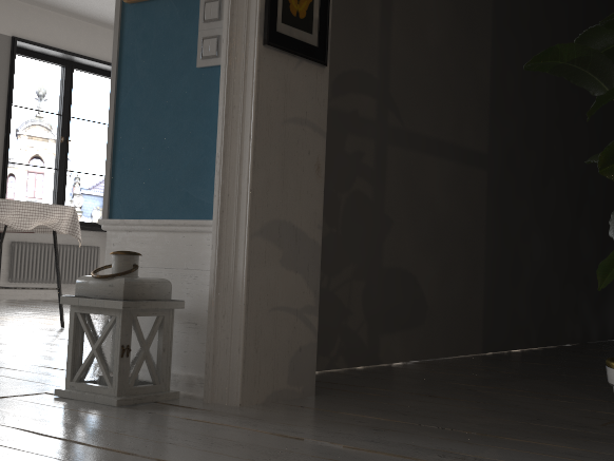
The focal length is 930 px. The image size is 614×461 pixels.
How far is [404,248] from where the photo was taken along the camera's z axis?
15.6ft

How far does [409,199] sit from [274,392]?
189cm

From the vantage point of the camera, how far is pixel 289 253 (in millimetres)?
3197

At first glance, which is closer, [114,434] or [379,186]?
[114,434]

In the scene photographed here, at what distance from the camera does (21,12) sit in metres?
9.27

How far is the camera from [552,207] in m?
6.41

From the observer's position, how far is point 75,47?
9853mm

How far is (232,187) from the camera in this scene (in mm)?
3055

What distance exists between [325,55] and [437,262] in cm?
198

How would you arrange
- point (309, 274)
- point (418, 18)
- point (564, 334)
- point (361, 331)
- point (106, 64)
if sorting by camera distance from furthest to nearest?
point (106, 64) → point (564, 334) → point (418, 18) → point (361, 331) → point (309, 274)

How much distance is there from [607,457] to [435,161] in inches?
108

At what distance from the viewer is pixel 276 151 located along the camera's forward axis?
313 centimetres

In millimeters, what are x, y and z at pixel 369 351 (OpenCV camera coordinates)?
(298, 576, 4476)

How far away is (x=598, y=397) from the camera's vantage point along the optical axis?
12.2ft

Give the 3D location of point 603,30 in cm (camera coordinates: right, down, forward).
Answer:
(70, -47, 220)

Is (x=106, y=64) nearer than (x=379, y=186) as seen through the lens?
No

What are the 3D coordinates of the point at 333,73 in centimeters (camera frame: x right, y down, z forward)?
(12, -71, 420)

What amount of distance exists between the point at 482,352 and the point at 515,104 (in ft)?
5.17

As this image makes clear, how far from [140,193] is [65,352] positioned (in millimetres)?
1377

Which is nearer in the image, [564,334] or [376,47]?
[376,47]

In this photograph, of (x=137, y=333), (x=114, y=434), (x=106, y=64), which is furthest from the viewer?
(x=106, y=64)

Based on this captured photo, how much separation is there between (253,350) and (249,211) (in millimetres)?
453

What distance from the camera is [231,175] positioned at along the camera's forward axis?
3.06m
